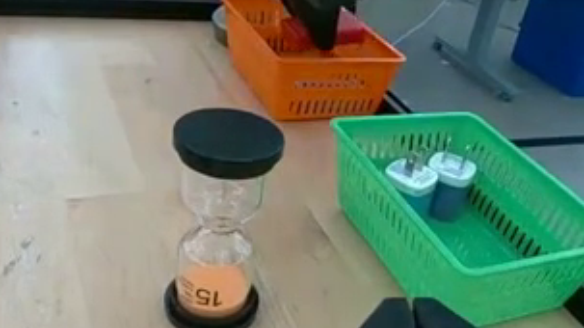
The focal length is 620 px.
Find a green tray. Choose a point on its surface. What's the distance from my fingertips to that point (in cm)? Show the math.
Where the fingertips would meet: pixel (407, 323), depth ~ 10.9 cm
Green tray: pixel (436, 253), depth ~ 31.0 cm
Ahead = object depth - fingertip depth = 31.0 - 10.9 = 20.1 cm
Right of the fingertips ~ 3.4 cm
Down from the fingertips ~ -0.1 cm
Total distance = sqrt(ahead**2 + right**2 + down**2) = sqrt(20.1**2 + 3.4**2 + (-0.1)**2) = 20.4 cm
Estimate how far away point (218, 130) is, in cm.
26.7
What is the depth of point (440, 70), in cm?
338.9
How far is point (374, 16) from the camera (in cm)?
386.8
